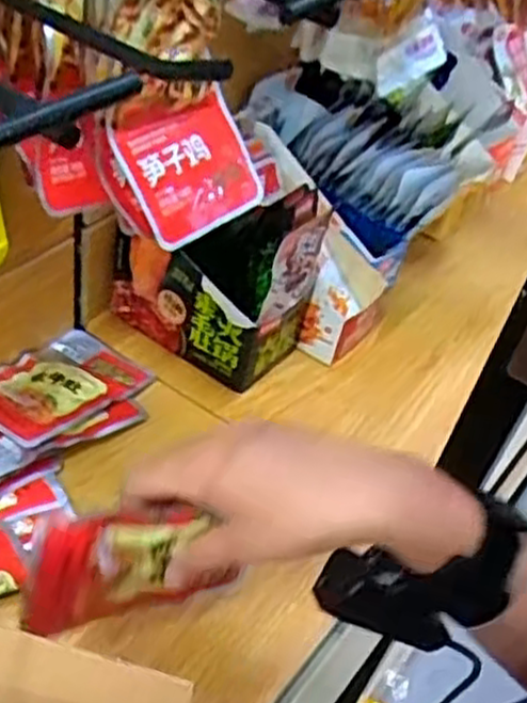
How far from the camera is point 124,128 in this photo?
0.415 metres

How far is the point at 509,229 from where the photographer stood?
91.9 cm

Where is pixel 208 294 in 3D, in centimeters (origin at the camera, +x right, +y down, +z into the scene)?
(-4.2, -4.1, 62.3)

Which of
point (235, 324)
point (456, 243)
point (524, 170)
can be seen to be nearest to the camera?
point (235, 324)

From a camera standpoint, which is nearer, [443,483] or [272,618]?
[443,483]

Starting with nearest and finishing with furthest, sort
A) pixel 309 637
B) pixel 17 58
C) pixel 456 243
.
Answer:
pixel 17 58 < pixel 309 637 < pixel 456 243

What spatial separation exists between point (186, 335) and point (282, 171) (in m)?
0.173

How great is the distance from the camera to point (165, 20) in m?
0.409

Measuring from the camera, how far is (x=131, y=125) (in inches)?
16.49

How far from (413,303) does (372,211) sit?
0.117m

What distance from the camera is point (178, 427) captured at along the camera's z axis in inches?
24.08

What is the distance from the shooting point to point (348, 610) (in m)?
0.401

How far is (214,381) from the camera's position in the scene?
0.659 metres

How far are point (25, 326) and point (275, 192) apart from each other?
0.247 metres

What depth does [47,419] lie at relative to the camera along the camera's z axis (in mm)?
573

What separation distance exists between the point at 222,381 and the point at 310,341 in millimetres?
88

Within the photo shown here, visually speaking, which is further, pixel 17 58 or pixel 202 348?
pixel 202 348

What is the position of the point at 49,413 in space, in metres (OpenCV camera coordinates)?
(-0.156, 0.045, 0.581)

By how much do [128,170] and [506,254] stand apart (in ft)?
1.837

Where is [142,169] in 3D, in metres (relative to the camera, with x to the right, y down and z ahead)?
(-0.062, -0.091, 0.423)

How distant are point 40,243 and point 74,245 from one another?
3.2 centimetres

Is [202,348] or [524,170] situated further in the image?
[524,170]

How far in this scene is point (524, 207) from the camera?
3.135 feet
